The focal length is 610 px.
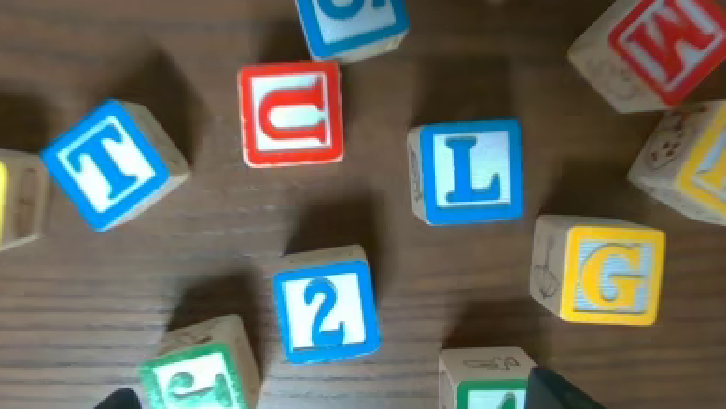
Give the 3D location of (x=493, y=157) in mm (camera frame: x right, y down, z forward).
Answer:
(39, -14, 186)

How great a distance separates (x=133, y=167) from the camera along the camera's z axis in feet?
0.591

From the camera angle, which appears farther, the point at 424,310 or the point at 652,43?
the point at 424,310

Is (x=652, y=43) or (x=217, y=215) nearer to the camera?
(x=652, y=43)

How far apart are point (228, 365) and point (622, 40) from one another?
0.155 metres

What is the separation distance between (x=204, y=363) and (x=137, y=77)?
101 millimetres

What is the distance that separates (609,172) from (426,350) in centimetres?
9.1

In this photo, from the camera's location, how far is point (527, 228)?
0.221m

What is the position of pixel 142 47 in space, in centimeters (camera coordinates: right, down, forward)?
(-7.7, -5.5, 20.7)

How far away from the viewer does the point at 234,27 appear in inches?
8.21

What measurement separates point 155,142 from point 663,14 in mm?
159

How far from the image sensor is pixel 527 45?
0.216 meters

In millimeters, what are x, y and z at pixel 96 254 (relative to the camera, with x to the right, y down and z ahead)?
(-97, 18, 212)

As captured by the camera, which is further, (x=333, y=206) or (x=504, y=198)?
(x=333, y=206)

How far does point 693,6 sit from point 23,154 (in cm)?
21.7

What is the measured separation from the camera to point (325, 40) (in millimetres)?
181

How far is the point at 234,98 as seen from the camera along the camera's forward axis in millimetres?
211

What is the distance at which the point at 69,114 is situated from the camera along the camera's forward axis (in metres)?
0.207

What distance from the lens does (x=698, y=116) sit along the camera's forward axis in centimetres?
19.7

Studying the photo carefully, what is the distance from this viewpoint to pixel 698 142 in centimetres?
19.0

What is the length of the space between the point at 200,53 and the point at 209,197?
5.1 cm
